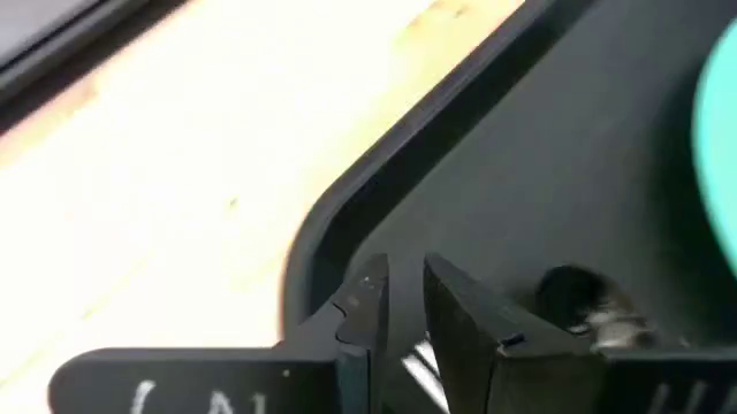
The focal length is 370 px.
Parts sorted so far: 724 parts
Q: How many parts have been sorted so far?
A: 724 parts
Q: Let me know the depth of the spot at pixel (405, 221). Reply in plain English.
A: The spot at pixel (405, 221) appears at a camera distance of 0.168 metres.
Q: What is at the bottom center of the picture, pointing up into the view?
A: Two black gripper fingers
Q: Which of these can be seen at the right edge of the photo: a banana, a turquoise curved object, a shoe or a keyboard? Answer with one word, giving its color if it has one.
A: Turquoise
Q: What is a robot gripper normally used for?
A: It is used to grasp, hold and move objects.
